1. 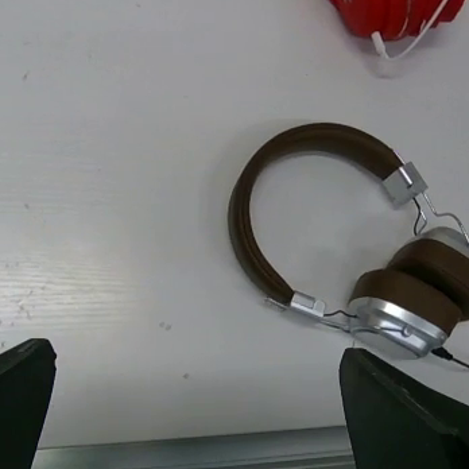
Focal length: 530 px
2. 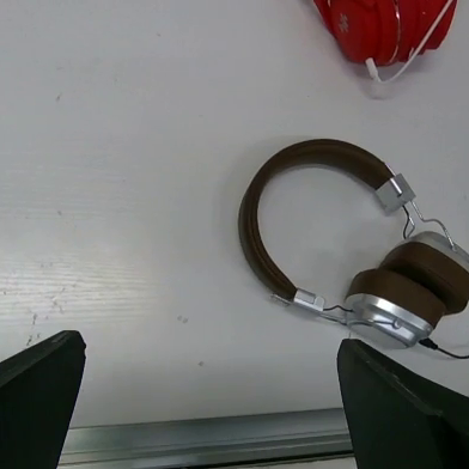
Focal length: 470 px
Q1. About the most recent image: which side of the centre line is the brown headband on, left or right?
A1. Right.

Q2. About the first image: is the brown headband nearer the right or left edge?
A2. Right.

